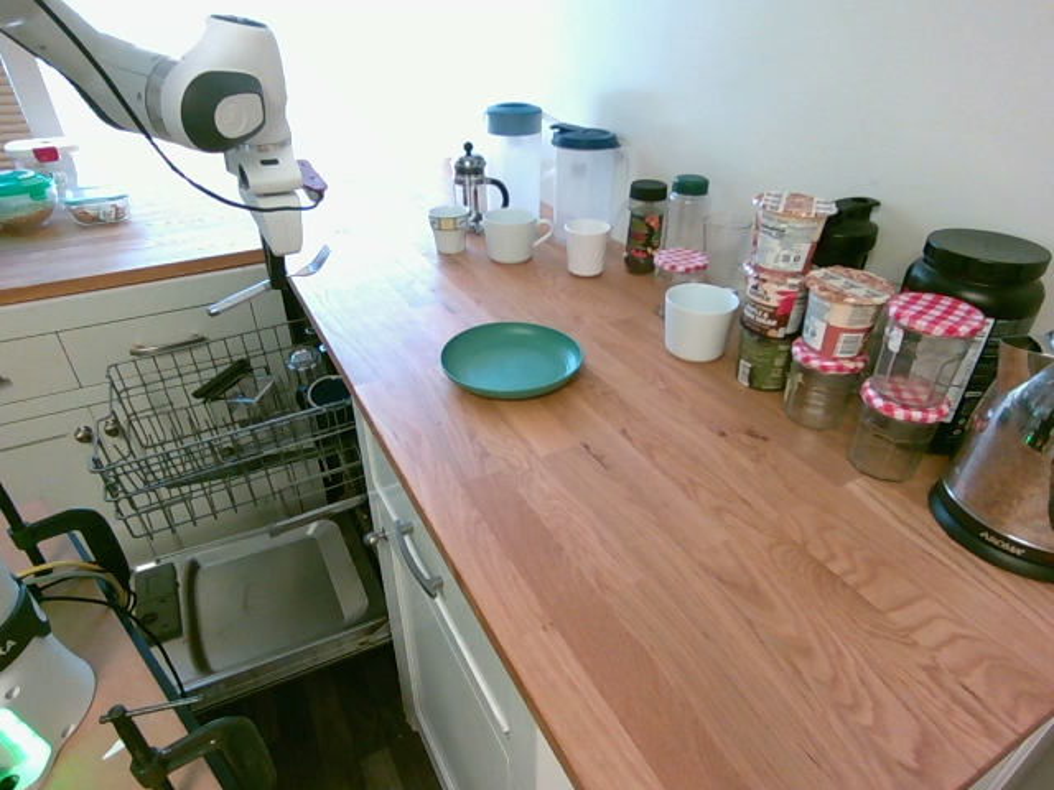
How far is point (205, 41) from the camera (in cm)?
68.8
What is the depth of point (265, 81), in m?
0.738
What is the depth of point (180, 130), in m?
0.675
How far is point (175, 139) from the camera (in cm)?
69.0
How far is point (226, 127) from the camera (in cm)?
69.4
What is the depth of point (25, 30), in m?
0.584
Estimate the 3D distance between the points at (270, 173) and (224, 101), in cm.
10.5
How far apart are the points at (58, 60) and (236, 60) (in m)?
0.165
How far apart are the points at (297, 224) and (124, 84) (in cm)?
22.0
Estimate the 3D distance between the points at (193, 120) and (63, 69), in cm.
13.1
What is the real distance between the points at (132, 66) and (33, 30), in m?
0.091
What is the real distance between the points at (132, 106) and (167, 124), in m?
0.045
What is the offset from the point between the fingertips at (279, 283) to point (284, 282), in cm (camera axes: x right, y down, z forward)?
1.0, -0.1, -0.8
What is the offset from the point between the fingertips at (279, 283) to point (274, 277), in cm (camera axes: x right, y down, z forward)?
0.2, -0.6, -2.2
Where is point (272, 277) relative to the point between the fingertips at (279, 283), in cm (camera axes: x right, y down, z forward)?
0.0, -0.5, -2.4
